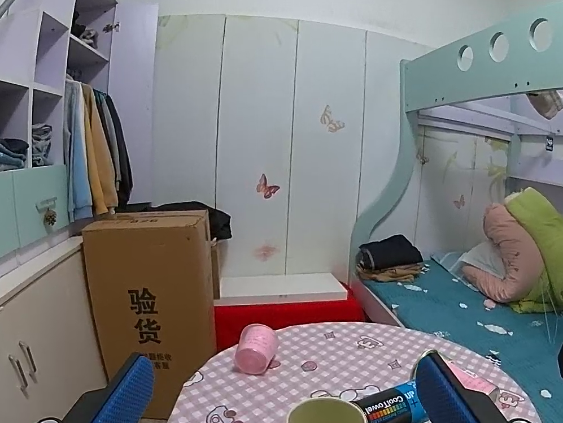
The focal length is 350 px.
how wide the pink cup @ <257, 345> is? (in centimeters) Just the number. 6.1
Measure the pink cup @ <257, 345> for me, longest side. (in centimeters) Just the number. 8.7
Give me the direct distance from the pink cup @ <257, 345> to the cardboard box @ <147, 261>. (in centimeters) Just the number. 72.3
